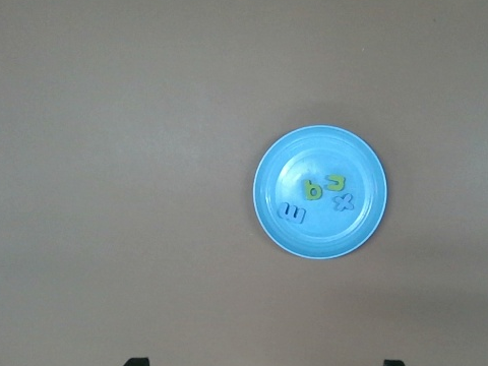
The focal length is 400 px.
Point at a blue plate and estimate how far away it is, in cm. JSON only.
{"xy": [320, 183], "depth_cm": 60.4}
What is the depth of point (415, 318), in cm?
62.4
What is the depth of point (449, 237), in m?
0.607
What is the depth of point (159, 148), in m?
0.619
